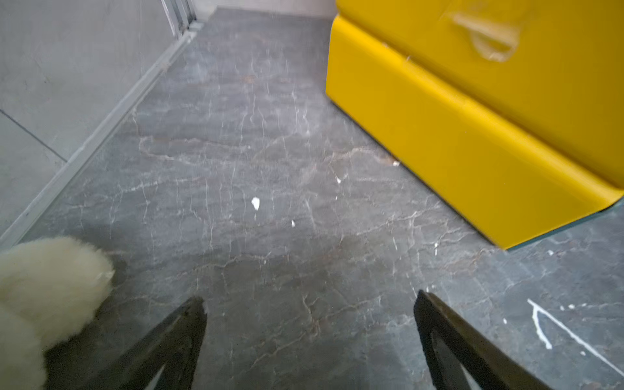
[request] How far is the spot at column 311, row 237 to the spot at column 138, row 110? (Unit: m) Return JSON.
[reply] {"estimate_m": 0.215}
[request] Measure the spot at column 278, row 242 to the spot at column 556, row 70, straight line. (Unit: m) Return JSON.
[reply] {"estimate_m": 0.170}
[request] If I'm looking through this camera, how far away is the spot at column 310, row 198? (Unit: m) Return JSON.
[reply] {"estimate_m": 0.178}
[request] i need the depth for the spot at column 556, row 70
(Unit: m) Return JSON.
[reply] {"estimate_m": 0.097}
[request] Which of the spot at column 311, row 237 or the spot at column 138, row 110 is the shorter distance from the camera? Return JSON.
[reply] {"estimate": "spot at column 311, row 237"}
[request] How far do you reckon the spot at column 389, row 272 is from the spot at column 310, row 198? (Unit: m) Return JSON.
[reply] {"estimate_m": 0.077}
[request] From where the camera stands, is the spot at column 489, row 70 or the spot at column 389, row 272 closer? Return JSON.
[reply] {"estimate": "spot at column 489, row 70"}
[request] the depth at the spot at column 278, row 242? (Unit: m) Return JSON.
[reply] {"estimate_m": 0.158}
